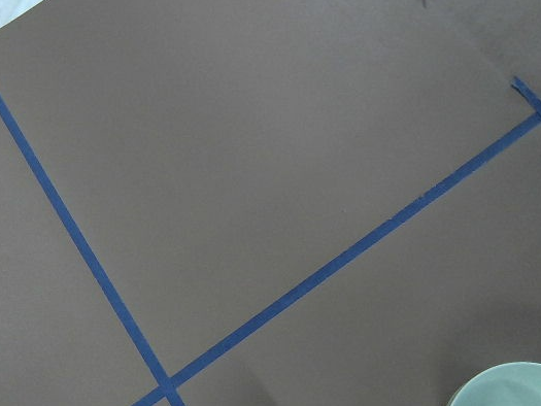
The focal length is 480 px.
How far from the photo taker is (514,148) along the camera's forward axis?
0.419 m

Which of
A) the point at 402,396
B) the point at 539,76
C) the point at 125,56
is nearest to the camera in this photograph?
the point at 402,396

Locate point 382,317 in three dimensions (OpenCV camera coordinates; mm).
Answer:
(91, 93, 392)

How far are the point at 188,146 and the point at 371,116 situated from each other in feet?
0.556

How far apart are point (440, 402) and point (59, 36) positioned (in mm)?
487

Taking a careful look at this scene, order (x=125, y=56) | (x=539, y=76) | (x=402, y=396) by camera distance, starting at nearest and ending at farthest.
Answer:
1. (x=402, y=396)
2. (x=539, y=76)
3. (x=125, y=56)

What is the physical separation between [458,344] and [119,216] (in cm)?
30.6

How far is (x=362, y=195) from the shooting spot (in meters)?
0.419

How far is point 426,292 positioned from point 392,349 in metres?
0.054

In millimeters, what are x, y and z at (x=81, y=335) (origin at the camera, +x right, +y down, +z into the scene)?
(-162, 114, 406)

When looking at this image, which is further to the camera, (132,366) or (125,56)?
(125,56)

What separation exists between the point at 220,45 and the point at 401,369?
33.4 centimetres

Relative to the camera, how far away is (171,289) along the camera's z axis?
410 mm

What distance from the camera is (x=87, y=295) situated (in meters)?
0.414

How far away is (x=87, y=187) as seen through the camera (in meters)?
0.440

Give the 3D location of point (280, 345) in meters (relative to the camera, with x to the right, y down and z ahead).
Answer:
(0.008, 0.117, 0.392)

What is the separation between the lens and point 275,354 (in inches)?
15.36

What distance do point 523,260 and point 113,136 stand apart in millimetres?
375

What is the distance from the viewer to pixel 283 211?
42.0 centimetres

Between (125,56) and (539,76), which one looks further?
(125,56)

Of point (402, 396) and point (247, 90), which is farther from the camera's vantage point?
point (247, 90)

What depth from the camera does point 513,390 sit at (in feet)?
1.205

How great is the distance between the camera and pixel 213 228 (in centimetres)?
42.1
